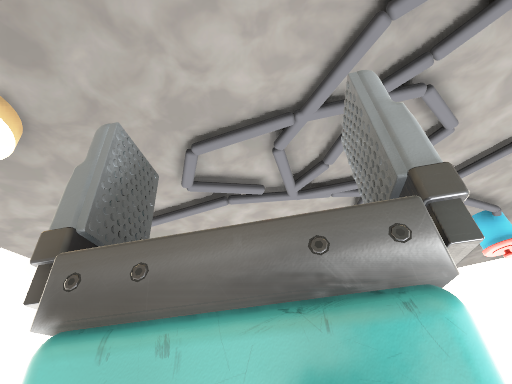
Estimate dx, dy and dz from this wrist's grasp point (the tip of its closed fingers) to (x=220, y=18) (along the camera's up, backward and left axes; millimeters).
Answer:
(125, -117, 23)

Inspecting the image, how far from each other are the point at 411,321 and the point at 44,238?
10.0cm

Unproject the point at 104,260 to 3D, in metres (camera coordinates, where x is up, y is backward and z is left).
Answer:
(-0.017, -0.071, 0.039)

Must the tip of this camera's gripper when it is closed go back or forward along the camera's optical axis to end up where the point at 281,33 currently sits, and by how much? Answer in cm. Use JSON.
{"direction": "forward", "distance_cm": 13.4}

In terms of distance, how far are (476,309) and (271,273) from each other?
1804mm

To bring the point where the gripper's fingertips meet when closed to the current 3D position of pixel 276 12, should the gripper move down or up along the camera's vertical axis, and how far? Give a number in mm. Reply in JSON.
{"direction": "up", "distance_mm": 131}

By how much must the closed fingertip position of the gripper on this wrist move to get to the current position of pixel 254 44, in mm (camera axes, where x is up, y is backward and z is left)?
(114, -139, -7)

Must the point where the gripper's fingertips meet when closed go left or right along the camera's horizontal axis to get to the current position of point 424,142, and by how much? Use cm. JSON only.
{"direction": "right", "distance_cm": 5.7}

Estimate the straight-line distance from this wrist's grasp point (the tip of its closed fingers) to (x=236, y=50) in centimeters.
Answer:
17.9

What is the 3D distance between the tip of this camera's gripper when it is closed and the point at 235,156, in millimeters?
260

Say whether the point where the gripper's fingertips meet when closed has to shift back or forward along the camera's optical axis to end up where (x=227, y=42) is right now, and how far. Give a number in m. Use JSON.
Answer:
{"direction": "forward", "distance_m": 0.135}

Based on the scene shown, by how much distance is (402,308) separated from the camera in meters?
0.053

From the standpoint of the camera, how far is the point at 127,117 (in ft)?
1.029

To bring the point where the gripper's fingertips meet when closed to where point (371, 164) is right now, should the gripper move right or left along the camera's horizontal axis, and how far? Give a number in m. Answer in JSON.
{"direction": "right", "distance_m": 0.048}

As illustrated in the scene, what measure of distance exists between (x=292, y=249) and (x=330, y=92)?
273mm

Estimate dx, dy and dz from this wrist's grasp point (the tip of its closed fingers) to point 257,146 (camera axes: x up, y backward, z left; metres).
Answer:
(0.034, -0.248, -0.010)

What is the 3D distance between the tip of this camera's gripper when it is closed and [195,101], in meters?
0.203

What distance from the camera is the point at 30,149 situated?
33.1cm

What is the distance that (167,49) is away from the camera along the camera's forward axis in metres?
0.261

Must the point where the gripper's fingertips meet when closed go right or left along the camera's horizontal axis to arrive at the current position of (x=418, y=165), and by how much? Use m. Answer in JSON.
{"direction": "right", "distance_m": 0.053}
